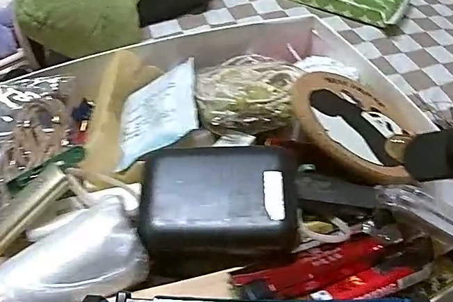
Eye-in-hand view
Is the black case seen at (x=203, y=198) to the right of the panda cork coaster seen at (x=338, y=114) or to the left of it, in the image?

Left

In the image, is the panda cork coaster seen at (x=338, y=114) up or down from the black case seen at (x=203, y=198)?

Up

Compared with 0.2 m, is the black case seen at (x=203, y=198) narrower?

Yes

